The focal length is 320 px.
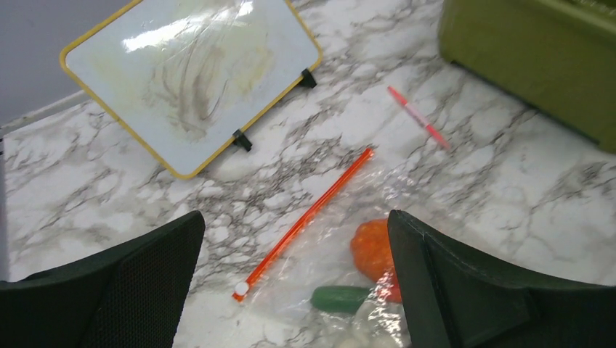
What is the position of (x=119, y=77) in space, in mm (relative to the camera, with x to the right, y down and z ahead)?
(-241, -126, 393)

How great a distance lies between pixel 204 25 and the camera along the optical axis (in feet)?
1.404

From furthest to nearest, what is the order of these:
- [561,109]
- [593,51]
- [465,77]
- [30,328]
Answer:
1. [465,77]
2. [561,109]
3. [593,51]
4. [30,328]

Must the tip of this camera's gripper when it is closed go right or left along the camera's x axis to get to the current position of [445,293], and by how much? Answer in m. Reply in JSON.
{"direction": "right", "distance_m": 0.047}

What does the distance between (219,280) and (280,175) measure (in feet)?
0.543

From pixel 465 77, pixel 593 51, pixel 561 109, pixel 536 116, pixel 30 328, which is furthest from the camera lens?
pixel 465 77

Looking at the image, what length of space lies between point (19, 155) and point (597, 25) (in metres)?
0.809

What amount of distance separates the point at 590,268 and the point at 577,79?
22.8 cm

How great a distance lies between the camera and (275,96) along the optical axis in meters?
0.482

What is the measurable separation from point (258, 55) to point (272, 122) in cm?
10.2

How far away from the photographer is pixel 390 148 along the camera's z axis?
1.519 ft

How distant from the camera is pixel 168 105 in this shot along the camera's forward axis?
1.385ft

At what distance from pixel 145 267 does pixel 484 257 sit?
0.330ft

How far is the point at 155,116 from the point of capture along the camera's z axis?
41.8cm

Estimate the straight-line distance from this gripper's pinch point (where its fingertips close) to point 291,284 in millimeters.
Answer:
273

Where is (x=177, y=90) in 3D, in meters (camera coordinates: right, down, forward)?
(-0.181, -0.119, 0.425)

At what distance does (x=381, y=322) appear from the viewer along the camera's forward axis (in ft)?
1.101

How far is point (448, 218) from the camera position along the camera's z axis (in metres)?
0.413

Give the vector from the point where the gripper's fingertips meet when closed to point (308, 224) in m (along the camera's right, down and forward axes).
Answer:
(0.004, 0.044, 0.277)

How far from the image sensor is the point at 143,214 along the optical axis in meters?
0.455

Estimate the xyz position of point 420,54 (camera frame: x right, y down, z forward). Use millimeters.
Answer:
(185, -209, 531)

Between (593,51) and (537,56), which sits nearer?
(593,51)

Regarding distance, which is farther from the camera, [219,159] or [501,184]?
[219,159]

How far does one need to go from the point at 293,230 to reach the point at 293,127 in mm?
165

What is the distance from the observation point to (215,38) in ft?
1.432

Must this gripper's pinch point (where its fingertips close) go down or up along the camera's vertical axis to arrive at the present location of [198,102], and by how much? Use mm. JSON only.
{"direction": "up", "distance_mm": 124}

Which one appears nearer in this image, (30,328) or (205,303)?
(30,328)
